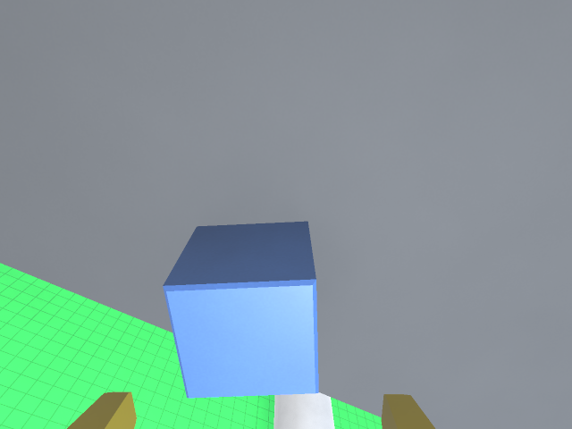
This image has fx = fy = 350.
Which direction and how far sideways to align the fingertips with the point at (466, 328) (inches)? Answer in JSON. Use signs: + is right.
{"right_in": 3.2}
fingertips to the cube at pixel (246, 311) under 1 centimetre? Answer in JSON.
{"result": false}
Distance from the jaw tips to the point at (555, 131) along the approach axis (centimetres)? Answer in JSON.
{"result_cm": 5.5}
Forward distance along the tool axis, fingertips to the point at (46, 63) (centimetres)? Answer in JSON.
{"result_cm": 5.0}
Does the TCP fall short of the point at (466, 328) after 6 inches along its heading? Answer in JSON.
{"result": false}
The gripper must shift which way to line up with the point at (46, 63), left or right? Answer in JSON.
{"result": "left"}
